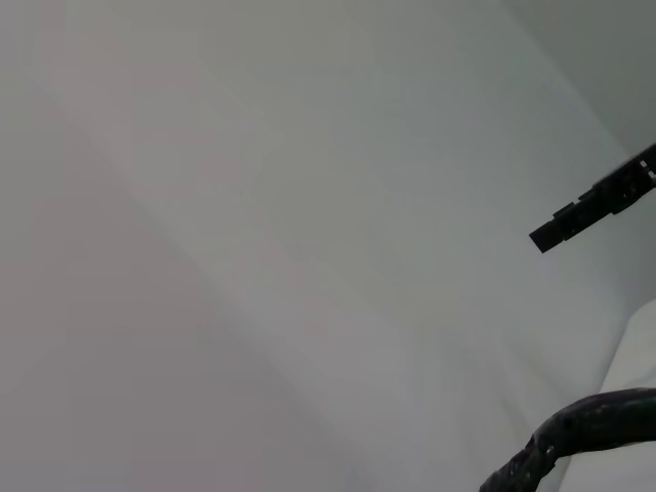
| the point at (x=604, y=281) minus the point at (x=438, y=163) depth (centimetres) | 8.1 |
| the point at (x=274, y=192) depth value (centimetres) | 44.5 |
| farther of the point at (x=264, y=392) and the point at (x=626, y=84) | point at (x=626, y=84) |
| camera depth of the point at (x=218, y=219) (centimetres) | 41.7 |
